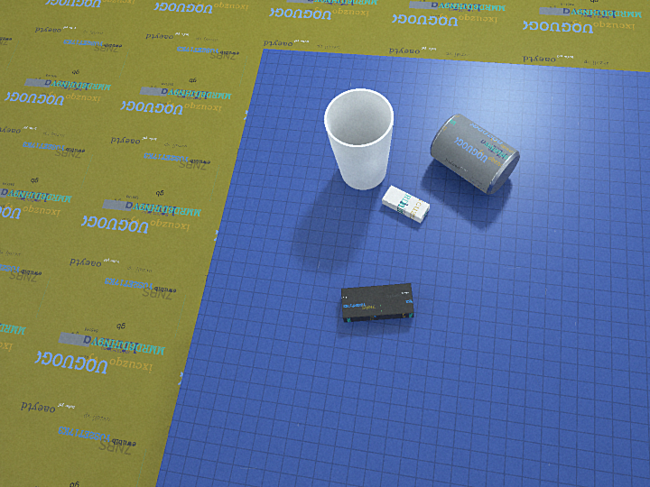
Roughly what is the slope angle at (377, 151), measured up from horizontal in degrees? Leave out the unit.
86

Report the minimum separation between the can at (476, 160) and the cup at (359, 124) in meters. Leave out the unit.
0.062

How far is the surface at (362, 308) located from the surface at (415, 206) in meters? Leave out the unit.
0.176

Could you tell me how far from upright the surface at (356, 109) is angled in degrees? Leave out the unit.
4

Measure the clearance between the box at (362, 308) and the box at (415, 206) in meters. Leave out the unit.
0.102

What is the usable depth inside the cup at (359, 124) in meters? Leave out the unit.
0.133

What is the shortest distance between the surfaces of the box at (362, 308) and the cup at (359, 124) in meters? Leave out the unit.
0.160

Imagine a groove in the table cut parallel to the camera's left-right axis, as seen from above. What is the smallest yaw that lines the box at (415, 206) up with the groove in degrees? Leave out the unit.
33

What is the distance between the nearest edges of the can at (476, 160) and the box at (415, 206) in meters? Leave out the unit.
0.061

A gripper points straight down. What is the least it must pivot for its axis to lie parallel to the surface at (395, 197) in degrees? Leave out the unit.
90

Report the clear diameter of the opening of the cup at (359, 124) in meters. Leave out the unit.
0.087

